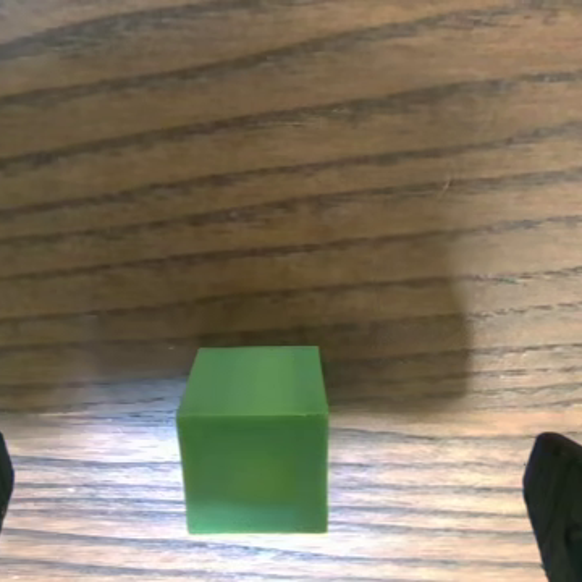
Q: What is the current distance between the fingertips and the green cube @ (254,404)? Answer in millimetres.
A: 13
